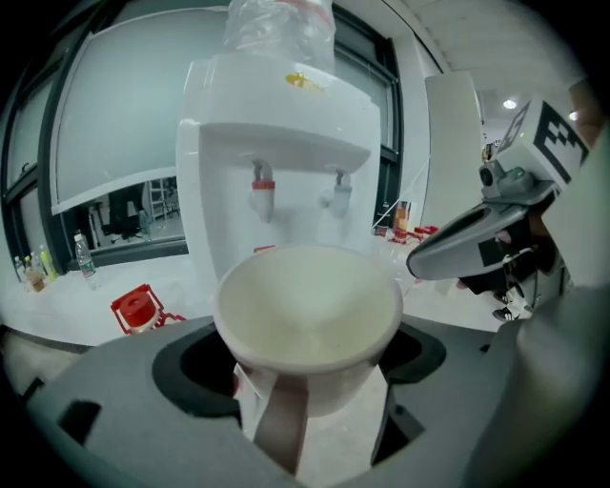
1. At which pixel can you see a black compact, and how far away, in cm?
I can't find the black compact in this picture.
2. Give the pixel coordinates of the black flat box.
I'd need a view that shows the black flat box, and this one doesn't.
